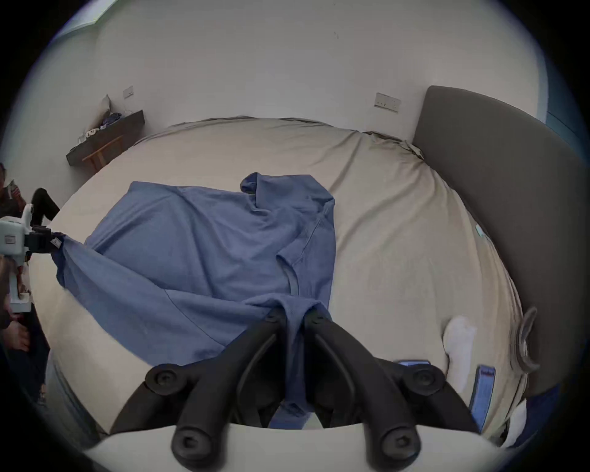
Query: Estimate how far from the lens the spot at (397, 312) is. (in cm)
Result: 22.5
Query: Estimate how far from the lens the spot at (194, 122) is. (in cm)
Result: 100.4
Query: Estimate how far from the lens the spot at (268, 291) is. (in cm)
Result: 23.7
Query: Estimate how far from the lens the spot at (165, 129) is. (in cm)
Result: 97.5
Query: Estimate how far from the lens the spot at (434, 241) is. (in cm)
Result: 33.6
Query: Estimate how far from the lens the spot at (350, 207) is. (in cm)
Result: 38.4
